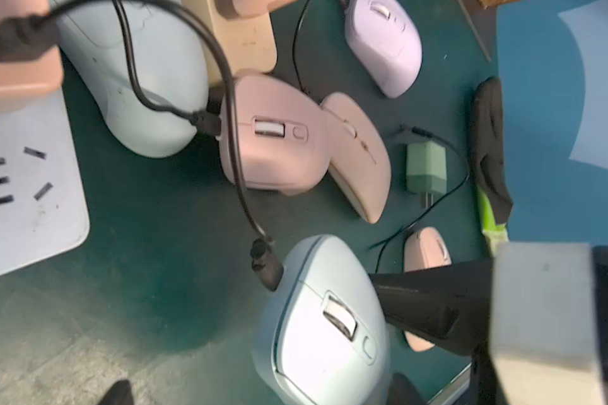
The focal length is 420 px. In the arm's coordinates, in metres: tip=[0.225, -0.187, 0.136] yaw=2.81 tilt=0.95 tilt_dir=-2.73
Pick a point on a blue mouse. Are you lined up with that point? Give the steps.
Blue mouse: pixel (169, 57)
Spot straight below the gripper: (52, 294)
Gap right in the image ≈ 0.032 m
Gap up in the image ≈ 0.097 m
Image right, in the arm's axes = (cos(yaw), sin(yaw)) = (cos(2.81), sin(2.81)) = (-0.946, 0.326)
Image up, in the arm's axes = (-sin(yaw), cos(yaw)) = (-0.326, -0.946)
Move = gap right · image right + gap up · image up = 0.032 · (-0.946, 0.326) + 0.097 · (-0.326, -0.946) = (-0.062, -0.081) m
Target = tip + move = (0.225, -0.187) + (-0.062, -0.081) = (0.163, -0.268) m
Length of the move = √((-0.062)² + (-0.081)²) = 0.102 m
Lined up (within 0.02 m)? 0.102 ≥ 0.02, so no
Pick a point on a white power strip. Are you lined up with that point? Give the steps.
White power strip: pixel (0, 162)
Spot straight below the gripper: (52, 294)
Gap right in the image ≈ -0.029 m
Gap up in the image ≈ 0.050 m
Image right, in the arm's axes = (cos(yaw), sin(yaw)) = (cos(2.81), sin(2.81)) = (-0.946, 0.326)
Image up, in the arm's axes = (-sin(yaw), cos(yaw)) = (-0.326, -0.946)
Move = gap right · image right + gap up · image up = -0.029 · (-0.946, 0.326) + 0.050 · (-0.326, -0.946) = (0.011, -0.057) m
Target = tip + move = (0.225, -0.187) + (0.011, -0.057) = (0.236, -0.244) m
Length of the move = √(0.011² + (-0.057)²) = 0.058 m
Lined up (within 0.02 m)? 0.058 ≥ 0.02, so no
